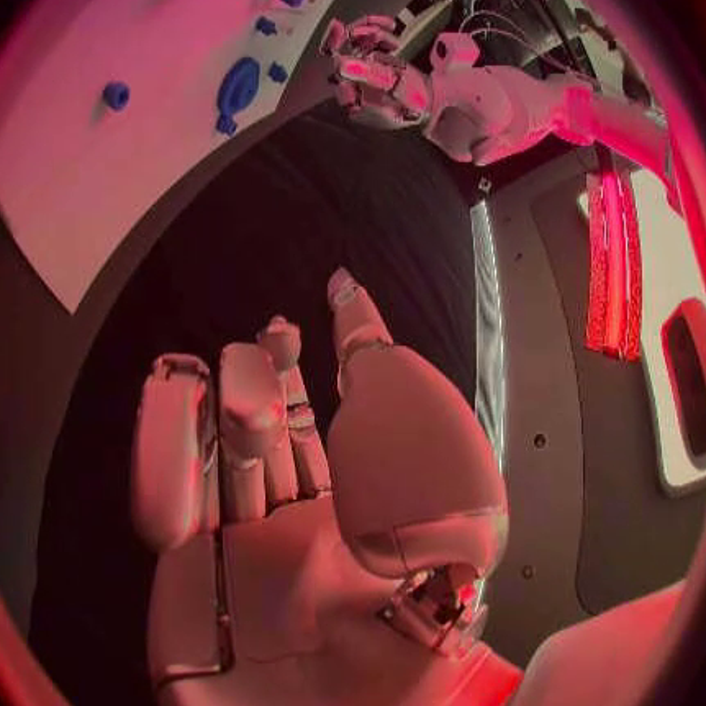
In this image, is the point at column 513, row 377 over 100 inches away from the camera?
no
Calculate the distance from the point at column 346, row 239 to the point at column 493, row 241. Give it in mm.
roughly 1949 millimeters
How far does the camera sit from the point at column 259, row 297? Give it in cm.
roughly 60.4 centimeters
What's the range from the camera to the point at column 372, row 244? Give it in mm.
roughly 980 millimeters
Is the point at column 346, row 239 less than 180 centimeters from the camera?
yes
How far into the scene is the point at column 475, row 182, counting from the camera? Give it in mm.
roughly 2261 millimeters
